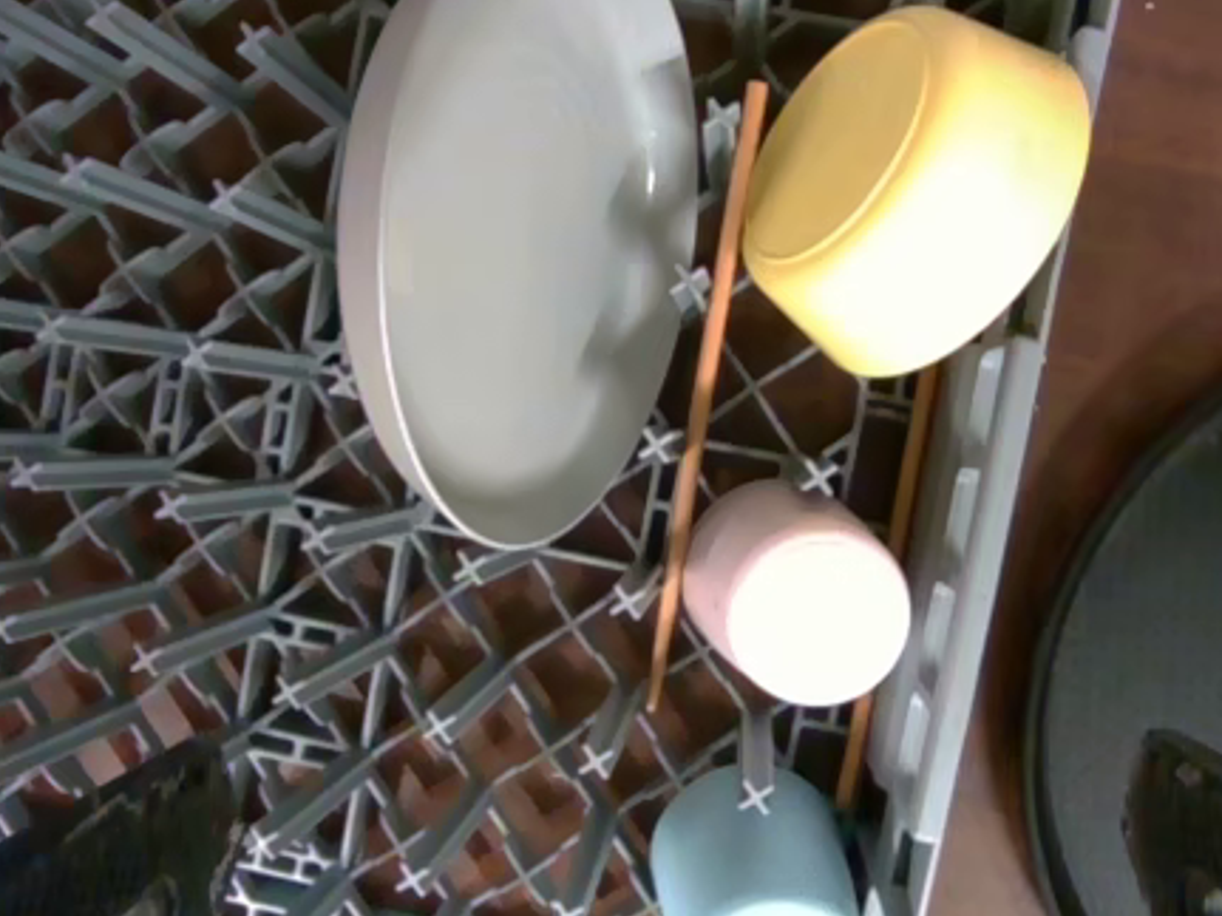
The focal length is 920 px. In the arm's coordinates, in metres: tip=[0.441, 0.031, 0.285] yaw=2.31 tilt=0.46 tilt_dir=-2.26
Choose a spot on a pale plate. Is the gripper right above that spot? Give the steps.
Pale plate: at (520, 174)
Spot straight below the gripper: (728, 568)
Offset right in the image ≈ -0.066 m
Offset up in the image ≈ 0.122 m
Image right, in the arm's axes = (cos(yaw), sin(yaw)) = (cos(2.31), sin(2.31)) = (-0.674, 0.739)
Image up, in the arm's axes = (-sin(yaw), cos(yaw)) = (-0.739, -0.674)
Move = offset right × image right + offset up × image up = -0.066 × (-0.674, 0.739) + 0.122 × (-0.739, -0.674) = (-0.046, -0.131) m
Goal = tip + move = (0.441, 0.031) + (-0.046, -0.131) = (0.395, -0.100) m
Distance to move = √((-0.046)² + (-0.131)²) = 0.139 m
Lined up (within 0.02 m)? 0.139 ≥ 0.02, so no
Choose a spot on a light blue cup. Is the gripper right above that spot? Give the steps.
Light blue cup: at (752, 872)
Spot straight below the gripper: (728, 568)
Offset right in the image ≈ 0.009 m
Offset up in the image ≈ -0.100 m
Image right, in the arm's axes = (cos(yaw), sin(yaw)) = (cos(2.31), sin(2.31)) = (-0.674, 0.739)
Image up, in the arm's axes = (-sin(yaw), cos(yaw)) = (-0.739, -0.674)
Move = offset right × image right + offset up × image up = 0.009 × (-0.674, 0.739) + (-0.100) × (-0.739, -0.674) = (0.068, 0.074) m
Goal = tip + move = (0.441, 0.031) + (0.068, 0.074) = (0.509, 0.105) m
Distance to move = √(0.068² + 0.074²) = 0.100 m
Lined up (within 0.02 m)? 0.100 ≥ 0.02, so no
